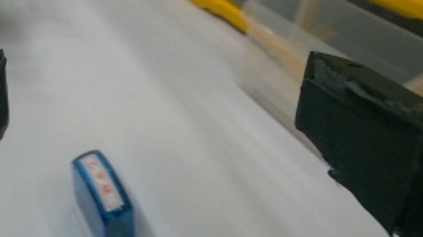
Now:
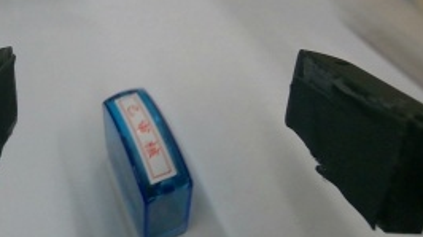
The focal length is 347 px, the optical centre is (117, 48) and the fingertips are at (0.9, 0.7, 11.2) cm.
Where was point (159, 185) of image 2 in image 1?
[112, 211]
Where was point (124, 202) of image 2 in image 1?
[91, 235]
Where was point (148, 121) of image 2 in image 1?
[103, 172]
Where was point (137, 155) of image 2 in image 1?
[97, 194]
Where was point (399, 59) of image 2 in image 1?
[275, 110]
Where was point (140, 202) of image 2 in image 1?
[102, 227]
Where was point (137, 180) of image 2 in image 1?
[98, 211]
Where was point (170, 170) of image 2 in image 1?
[119, 202]
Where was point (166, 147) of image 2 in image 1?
[115, 187]
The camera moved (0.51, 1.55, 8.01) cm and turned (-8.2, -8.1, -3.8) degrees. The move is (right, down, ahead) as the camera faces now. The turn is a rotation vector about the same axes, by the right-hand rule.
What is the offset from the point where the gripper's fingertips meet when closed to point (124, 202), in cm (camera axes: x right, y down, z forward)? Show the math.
Same point in image 1: (91, 235)
Lens distortion: small
With the camera's turn undone = (91, 235) rotated by (8.2, 8.1, 3.8) degrees = (130, 174)
Disparity in y = 174 − 202 = -28 px
Pixels from centre = 174 − 48 = 126 px
Depth = (focal length × move down − pixels from centre × move ahead) ÷ disparity = (347 × 1.55 − 126 × 8.01) ÷ (-28) = (537.85 − 1009.26) ÷ (-28) = -471.41 ÷ (-28) = 16.8 cm
Right of the camera = (x − centre x) × depth ÷ focal length = (124 − 117) × 16.8 ÷ 347 = 0.3 cm
Down from the camera = (y − centre y) × depth ÷ focal length = (202 − 48) × 16.8 ÷ 347 = 7.5 cm
Offset = (right, down, depth) − fingertips = (0.3, 7.5, 16.8) − (0.9, 0.7, 11.2) = (-0.6, 6.8, 5.6) cm
Between the fingers? no
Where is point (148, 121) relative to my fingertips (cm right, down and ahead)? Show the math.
Same point in image 1: (103, 172)
Lens distortion: small
With the camera's turn undone = (103, 172) rotated by (8.2, 8.1, 3.8) degrees = (146, 119)
Disparity in x = 146 − 148 = -2 px, too small to triangulate
Depth by eye ≈ 13.3 cm
Right of the camera = (x − centre x) × depth ÷ focal length = (148 − 117) × 13.3 ÷ 347 = 1.2 cm
Down from the camera = (y − centre y) × depth ÷ focal length = (121 − 48) × 13.3 ÷ 347 = 2.8 cm
Offset = (right, down, depth) − fingertips = (1.2, 2.8, 13.3) − (0.9, 0.7, 11.2) = (0.3, 2.1, 2.1) cm
Between the fingers? no
